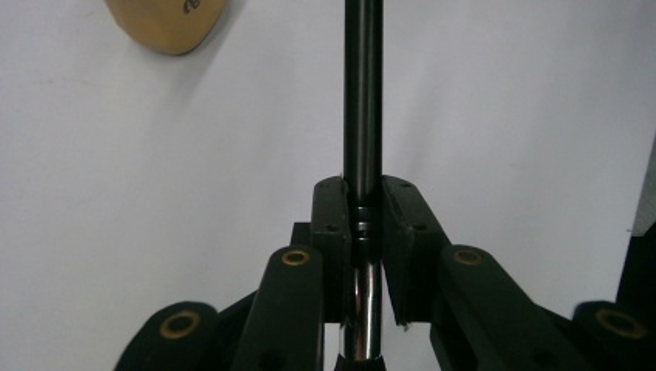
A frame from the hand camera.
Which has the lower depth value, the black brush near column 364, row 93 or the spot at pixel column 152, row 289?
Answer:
the black brush near column 364, row 93
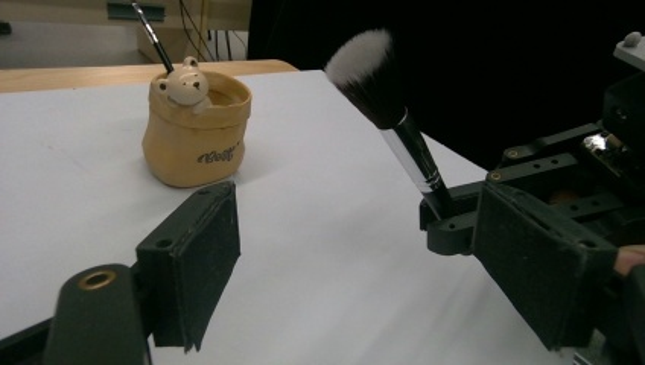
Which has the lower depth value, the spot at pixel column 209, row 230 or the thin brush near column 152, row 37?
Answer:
the spot at pixel column 209, row 230
